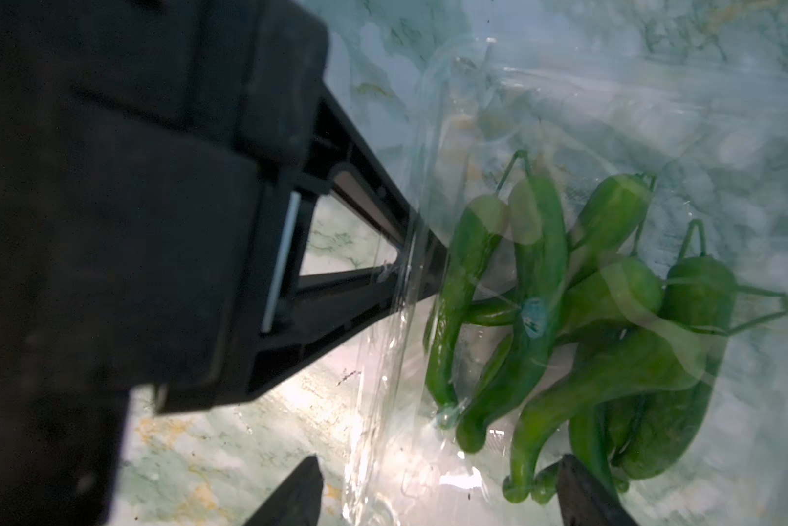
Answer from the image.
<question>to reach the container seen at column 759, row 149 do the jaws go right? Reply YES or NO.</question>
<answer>YES</answer>
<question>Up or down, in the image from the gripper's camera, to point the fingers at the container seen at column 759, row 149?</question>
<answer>Up</answer>
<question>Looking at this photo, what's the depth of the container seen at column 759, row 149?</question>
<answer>Approximately 15.9 centimeters</answer>
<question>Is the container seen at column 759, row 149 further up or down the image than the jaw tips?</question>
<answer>Up</answer>
